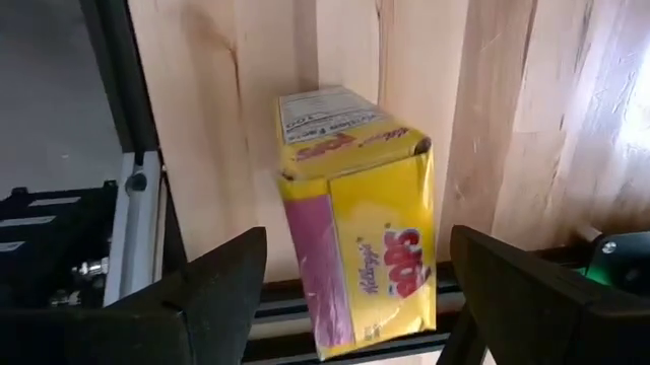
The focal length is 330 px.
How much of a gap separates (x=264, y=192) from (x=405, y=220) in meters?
0.141

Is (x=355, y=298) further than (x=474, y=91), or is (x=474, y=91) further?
(x=474, y=91)

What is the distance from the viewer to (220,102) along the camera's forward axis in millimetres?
192

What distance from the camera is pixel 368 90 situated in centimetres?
20.0

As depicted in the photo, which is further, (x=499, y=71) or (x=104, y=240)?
(x=104, y=240)

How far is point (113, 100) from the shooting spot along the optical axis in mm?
182

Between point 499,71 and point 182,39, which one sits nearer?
point 182,39

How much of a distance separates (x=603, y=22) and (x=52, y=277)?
1.394 feet

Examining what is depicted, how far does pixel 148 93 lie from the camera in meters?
0.185

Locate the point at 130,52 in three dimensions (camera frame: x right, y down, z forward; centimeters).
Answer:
(-10.8, -7.0, 17.5)

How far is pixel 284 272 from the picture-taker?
0.801 feet

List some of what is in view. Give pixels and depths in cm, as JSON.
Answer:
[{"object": "yellow cereal box", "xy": [355, 218], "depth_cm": 8.9}]

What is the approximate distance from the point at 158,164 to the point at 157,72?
5.4 cm

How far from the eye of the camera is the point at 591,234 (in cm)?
26.2

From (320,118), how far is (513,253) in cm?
7.4

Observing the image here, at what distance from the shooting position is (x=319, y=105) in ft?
0.449

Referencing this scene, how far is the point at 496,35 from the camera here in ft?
0.650

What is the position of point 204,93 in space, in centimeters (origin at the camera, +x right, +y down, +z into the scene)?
(-7.3, -5.2, 18.9)
